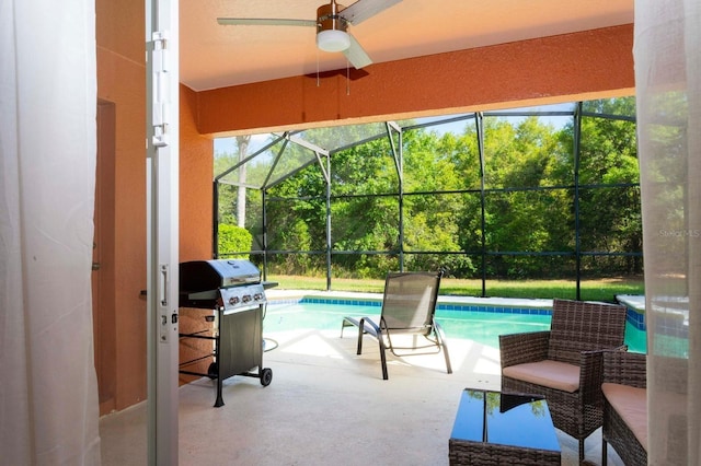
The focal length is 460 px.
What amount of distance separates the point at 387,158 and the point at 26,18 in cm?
1229

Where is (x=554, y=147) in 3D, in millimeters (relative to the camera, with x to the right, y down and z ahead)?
(5574, -2346, 12461)

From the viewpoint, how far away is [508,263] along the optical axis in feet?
41.9

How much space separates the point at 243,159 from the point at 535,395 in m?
8.60

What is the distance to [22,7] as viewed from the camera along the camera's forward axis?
1177 millimetres

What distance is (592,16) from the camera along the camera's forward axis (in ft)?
10.6

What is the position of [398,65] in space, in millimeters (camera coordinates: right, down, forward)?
(416, -1468, 3986)

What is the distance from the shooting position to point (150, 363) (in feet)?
4.66

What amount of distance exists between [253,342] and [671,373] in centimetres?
379

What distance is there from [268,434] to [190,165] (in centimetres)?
265

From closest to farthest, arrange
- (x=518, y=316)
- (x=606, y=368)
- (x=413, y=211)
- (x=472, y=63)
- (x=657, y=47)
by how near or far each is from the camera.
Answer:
(x=657, y=47), (x=606, y=368), (x=472, y=63), (x=518, y=316), (x=413, y=211)

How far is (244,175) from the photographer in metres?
10.7

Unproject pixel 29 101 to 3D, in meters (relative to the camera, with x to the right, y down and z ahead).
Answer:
(-0.83, -0.34, 1.18)

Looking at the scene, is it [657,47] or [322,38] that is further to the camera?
[322,38]

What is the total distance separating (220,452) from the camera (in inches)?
113

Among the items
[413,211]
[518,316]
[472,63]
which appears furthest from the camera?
[413,211]

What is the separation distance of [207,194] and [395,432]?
297 centimetres

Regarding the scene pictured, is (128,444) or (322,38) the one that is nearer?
(128,444)

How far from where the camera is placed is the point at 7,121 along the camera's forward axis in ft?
3.83

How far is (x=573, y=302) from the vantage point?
3.32 metres

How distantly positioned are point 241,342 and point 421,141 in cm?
1046

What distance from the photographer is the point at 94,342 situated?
1.48m

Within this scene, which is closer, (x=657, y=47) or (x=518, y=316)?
(x=657, y=47)
